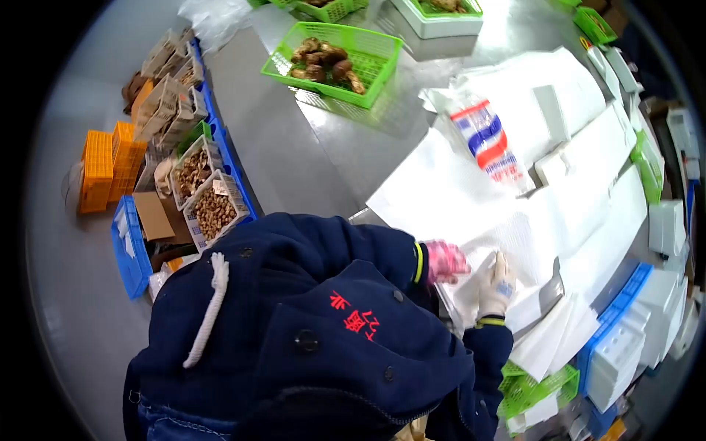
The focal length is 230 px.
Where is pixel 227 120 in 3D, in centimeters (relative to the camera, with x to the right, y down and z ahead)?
(-119.5, -98.6, 148.5)

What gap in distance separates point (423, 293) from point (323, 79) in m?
0.634

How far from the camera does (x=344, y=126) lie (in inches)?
21.57

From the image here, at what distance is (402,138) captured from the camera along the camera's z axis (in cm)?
53.4

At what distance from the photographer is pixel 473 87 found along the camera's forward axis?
439mm

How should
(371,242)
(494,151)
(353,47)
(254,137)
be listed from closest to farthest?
(371,242)
(494,151)
(353,47)
(254,137)

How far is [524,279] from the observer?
1.508ft

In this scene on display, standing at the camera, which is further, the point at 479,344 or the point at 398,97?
the point at 398,97

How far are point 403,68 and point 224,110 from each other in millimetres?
1789

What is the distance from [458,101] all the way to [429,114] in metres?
0.090

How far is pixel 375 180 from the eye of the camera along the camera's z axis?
1.841 feet

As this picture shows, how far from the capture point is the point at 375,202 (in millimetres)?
564

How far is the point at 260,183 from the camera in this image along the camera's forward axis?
1435 millimetres

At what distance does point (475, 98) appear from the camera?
420 millimetres

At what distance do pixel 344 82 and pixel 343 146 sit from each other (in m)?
0.192

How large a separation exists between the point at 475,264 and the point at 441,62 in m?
0.579

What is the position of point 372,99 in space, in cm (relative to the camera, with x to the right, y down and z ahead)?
(1.5, -34.5, 50.2)

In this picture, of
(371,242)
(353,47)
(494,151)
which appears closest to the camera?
(371,242)

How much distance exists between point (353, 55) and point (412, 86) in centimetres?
20.4

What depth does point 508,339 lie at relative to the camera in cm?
36.2

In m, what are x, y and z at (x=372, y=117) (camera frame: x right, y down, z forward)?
(0.016, -0.310, 0.538)

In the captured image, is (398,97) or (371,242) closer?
(371,242)
